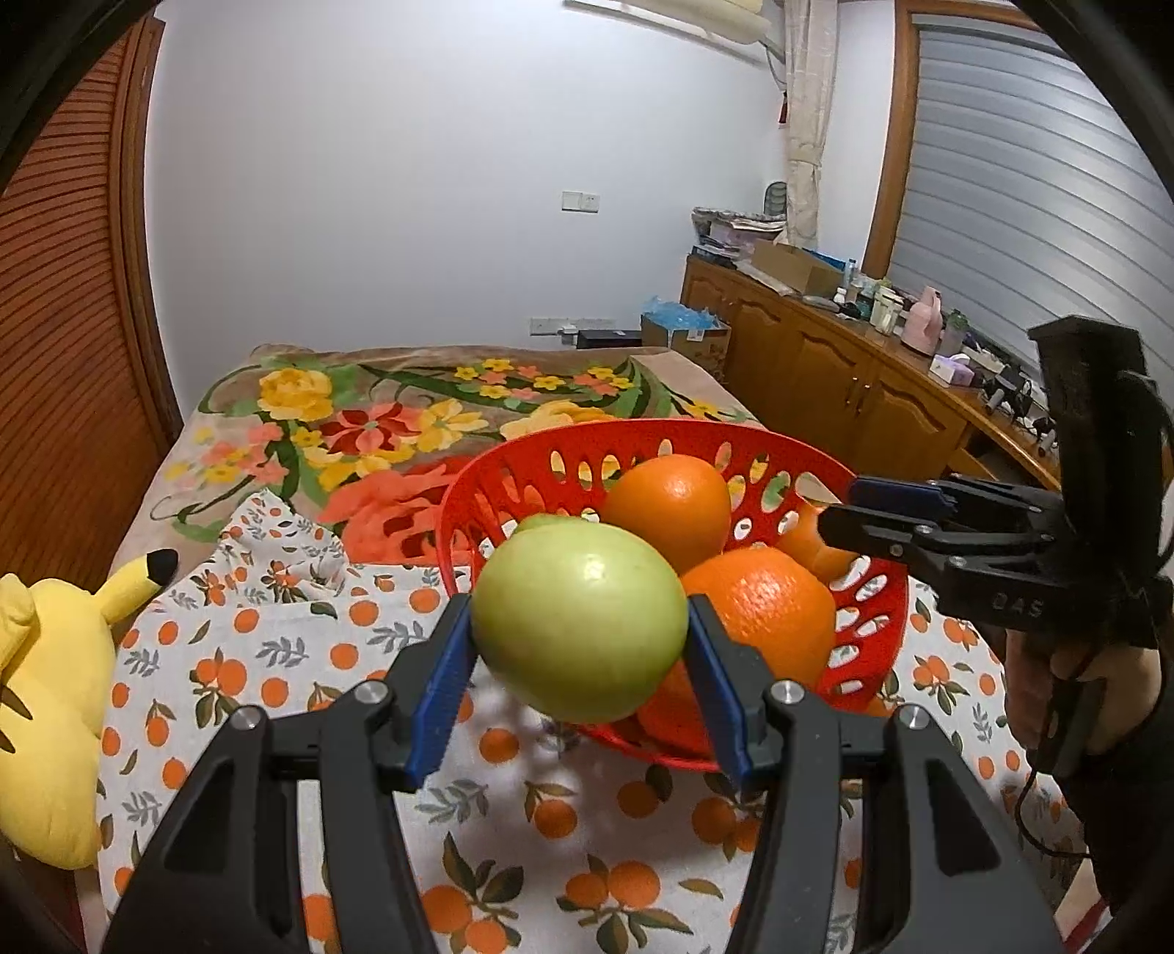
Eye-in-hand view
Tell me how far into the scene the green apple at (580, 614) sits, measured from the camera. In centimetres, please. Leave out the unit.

8.9

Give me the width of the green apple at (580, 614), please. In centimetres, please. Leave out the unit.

4.8

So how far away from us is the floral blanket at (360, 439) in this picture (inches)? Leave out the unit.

34.1

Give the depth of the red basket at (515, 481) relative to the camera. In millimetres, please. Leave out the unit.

263

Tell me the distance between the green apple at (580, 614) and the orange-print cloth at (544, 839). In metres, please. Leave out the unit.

0.164

